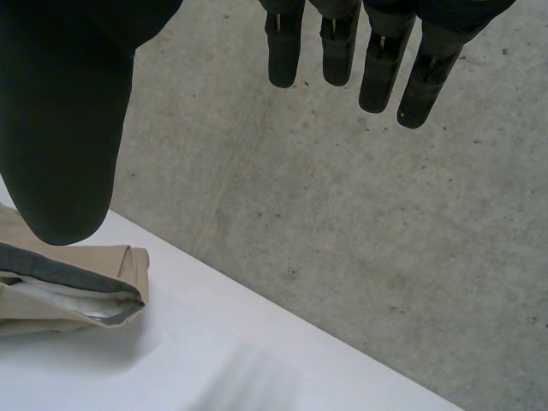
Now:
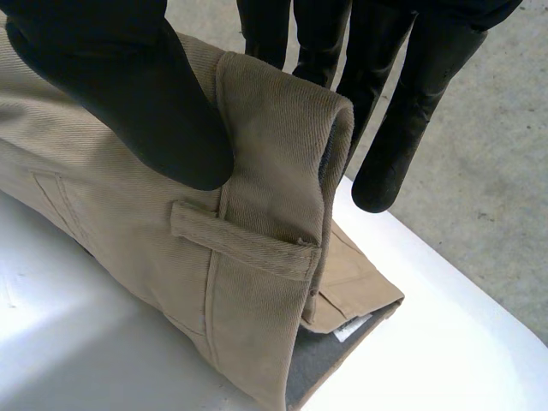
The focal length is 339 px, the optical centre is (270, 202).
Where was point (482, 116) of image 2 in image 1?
[365, 220]
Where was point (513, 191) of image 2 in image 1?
[411, 282]
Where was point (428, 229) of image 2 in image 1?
[350, 332]
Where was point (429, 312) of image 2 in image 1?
out of view
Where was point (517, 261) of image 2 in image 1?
[436, 346]
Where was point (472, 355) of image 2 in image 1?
out of view
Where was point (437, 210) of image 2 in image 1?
[352, 312]
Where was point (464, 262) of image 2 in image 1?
[391, 358]
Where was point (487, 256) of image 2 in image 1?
[409, 347]
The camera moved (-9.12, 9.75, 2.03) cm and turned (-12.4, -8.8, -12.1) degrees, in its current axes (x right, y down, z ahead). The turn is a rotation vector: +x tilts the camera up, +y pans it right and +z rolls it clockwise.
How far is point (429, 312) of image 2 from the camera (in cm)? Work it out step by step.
Same point in image 1: out of view, so can't triangulate
Depth by eye: about 42.3 cm
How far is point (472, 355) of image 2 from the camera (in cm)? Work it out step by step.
Same point in image 1: out of view, so can't triangulate
Depth by eye: about 39.6 cm
